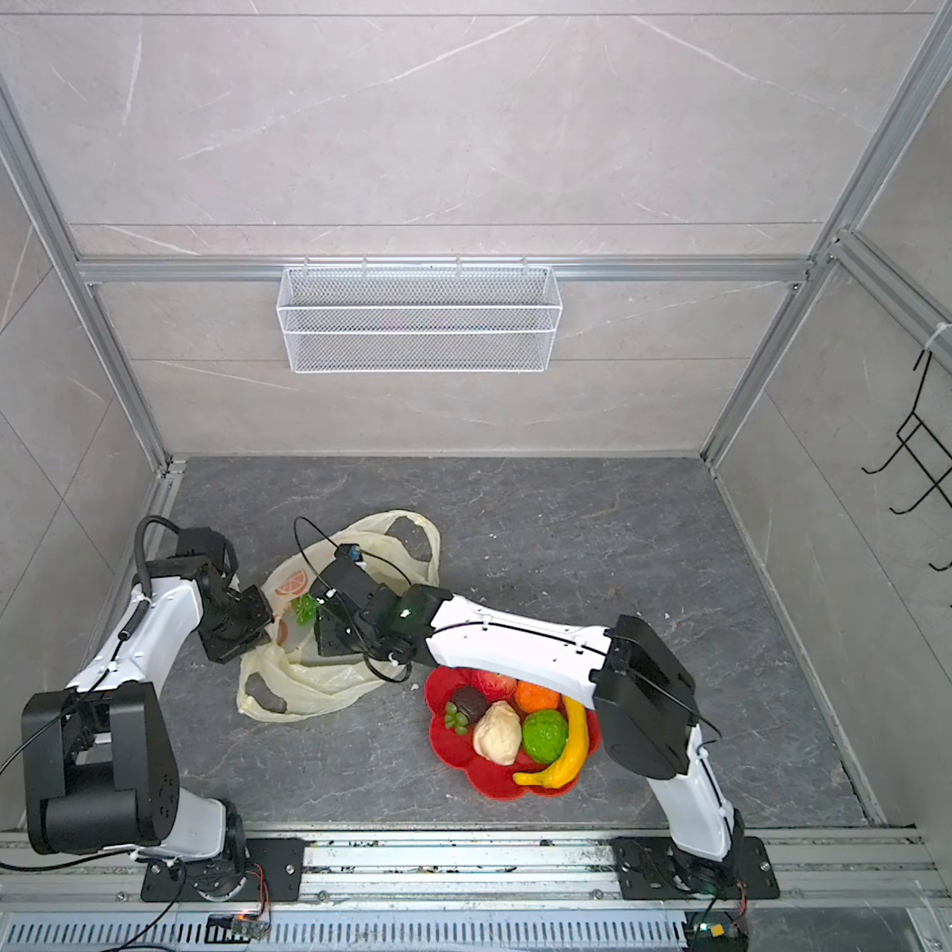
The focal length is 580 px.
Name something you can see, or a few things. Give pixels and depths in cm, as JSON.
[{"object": "dark brown fake fruit", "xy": [473, 700], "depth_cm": 84.0}, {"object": "red flower shaped plate", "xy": [459, 752], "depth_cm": 83.5}, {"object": "green fake leaf vegetable", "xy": [545, 731], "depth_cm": 80.5}, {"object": "aluminium mounting rail", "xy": [465, 892], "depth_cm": 74.2}, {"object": "white wire mesh basket", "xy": [326, 328], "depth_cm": 95.2}]
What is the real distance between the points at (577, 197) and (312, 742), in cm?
90.2
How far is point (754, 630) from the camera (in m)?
0.981
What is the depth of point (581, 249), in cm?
92.4
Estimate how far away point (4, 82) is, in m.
0.752
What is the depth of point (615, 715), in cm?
48.8
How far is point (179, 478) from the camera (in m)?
1.209
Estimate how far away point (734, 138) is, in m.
0.805
